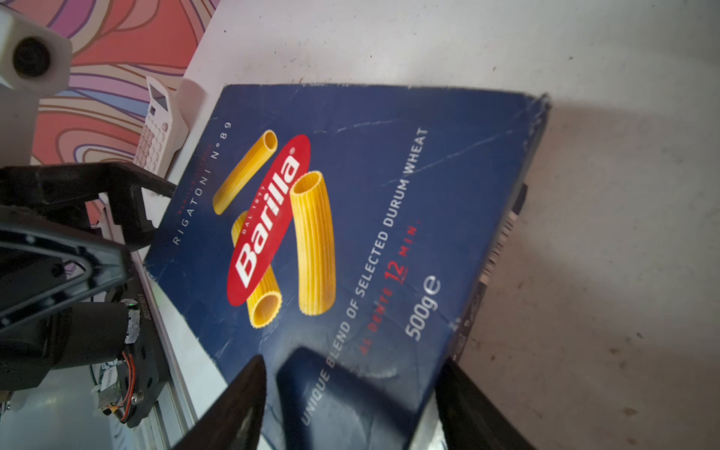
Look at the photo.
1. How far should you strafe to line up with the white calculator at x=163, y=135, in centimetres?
About 24.9 centimetres left, I think.
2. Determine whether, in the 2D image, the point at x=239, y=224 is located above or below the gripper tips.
The point at x=239, y=224 appears above the gripper tips in the 2D image.
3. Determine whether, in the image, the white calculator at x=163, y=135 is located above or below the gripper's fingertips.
The white calculator at x=163, y=135 appears above the gripper's fingertips in the image.
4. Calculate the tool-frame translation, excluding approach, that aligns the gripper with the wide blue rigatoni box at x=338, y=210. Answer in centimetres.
Go 0.1 centimetres left and 4.5 centimetres up.
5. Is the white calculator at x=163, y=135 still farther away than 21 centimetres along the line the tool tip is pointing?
Yes
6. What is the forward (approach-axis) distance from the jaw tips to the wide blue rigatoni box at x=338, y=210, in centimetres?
3.3 centimetres in the pointing direction.
